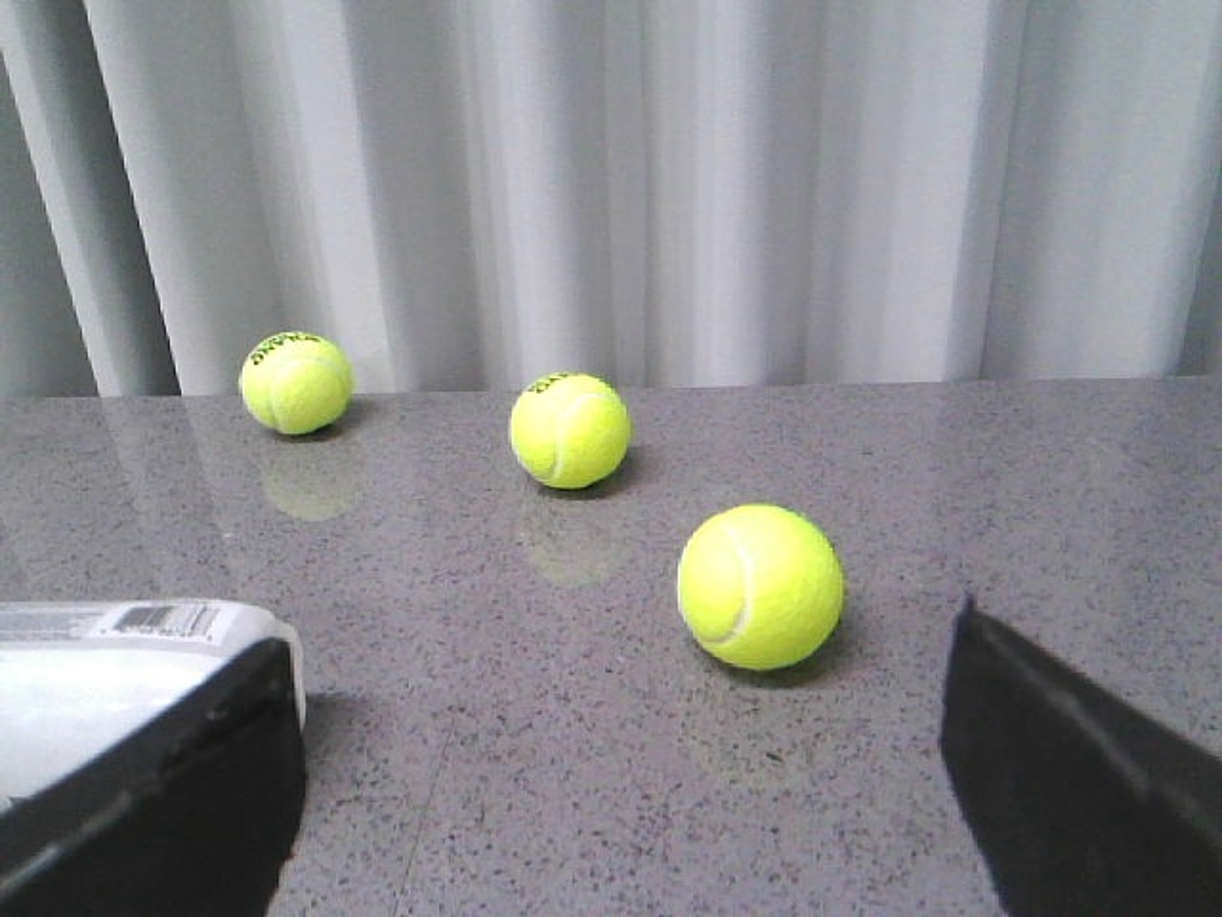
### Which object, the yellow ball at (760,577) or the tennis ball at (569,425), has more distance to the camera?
The tennis ball

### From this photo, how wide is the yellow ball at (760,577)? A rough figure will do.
7 cm

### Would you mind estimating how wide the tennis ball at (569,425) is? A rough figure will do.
7 cm

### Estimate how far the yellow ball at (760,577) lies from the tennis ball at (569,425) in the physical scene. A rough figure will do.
18 cm

